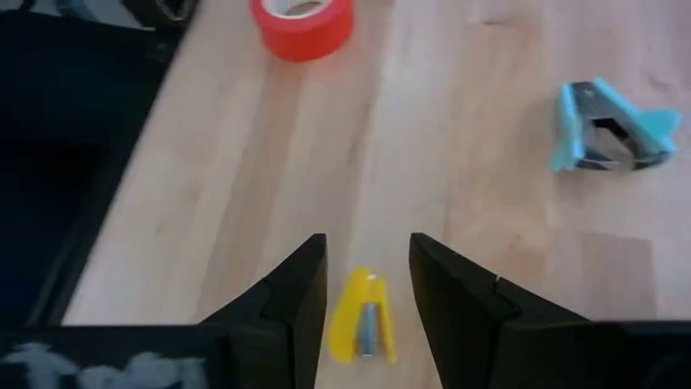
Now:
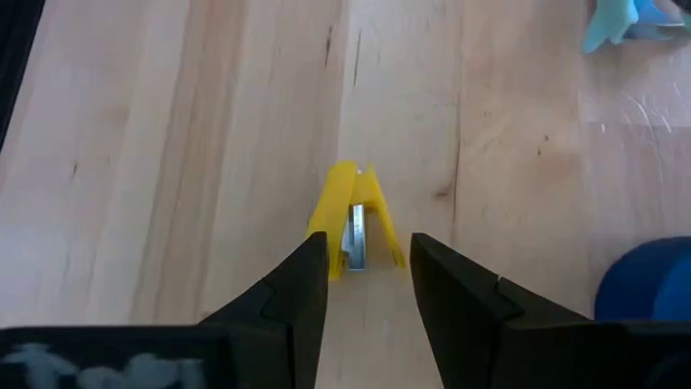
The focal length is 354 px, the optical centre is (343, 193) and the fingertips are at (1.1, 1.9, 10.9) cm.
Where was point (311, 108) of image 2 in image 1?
[336, 198]
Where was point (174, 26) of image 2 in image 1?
[242, 131]
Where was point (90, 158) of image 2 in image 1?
[168, 226]
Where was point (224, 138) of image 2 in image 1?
[268, 219]
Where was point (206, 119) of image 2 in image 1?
[256, 203]
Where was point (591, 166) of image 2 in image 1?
[552, 262]
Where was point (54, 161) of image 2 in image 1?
[145, 224]
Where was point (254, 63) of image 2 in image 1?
[297, 161]
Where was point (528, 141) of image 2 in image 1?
[502, 236]
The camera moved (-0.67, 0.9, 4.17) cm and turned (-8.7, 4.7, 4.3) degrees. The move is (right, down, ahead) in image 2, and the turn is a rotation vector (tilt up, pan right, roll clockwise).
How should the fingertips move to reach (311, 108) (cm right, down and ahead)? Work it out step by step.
Match in image 1: (336, 198)
Lens distortion: small
With the camera's turn undone = (336, 198) rotated by (8.7, -4.7, -4.3) degrees = (305, 145)
Parallax in y = 145 - 108 = 37 px
Pixels from centre = 145 - 193 = -48 px
Depth = (focal length * move down - pixels from centre * move ahead) / parallax = (354 * 0.9 - (-48) * 4.17) / 37 = (318.6 - (-200.16)) / 37 = 518.76 / 37 = 14.0 cm
Right of the camera = (x - centre x) * depth / focal length = (311 - 343) * 14.0 / 354 = -1.3 cm
Down from the camera = (y - centre y) * depth / focal length = (108 - 193) * 14.0 / 354 = -3.4 cm
From the fingertips = (right, down, depth) - fingertips = (-1.3, -3.4, 14.0) - (1.1, 1.9, 10.9) = (-2.4, -5.3, 3.1) cm
Between the fingers? no
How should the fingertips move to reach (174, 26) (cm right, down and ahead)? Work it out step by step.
Match in image 1: (242, 131)
Lens distortion: small
With the camera's turn undone = (242, 131) rotated by (8.7, -4.7, -4.3) degrees = (198, 81)
Parallax in y = 81 - 26 = 55 px
Pixels from centre = 81 - 193 = -112 px
Depth = (focal length * move down - pixels from centre * move ahead) / parallax = (354 * 0.9 - (-112) * 4.17) / 55 = (318.6 - (-467.04)) / 55 = 785.64 / 55 = 14.3 cm
Right of the camera = (x - centre x) * depth / focal length = (174 - 343) * 14.3 / 354 = -6.8 cm
Down from the camera = (y - centre y) * depth / focal length = (26 - 193) * 14.3 / 354 = -6.7 cm
From the fingertips = (right, down, depth) - fingertips = (-6.8, -6.7, 14.3) - (1.1, 1.9, 10.9) = (-7.9, -8.6, 3.4) cm
Between the fingers? no
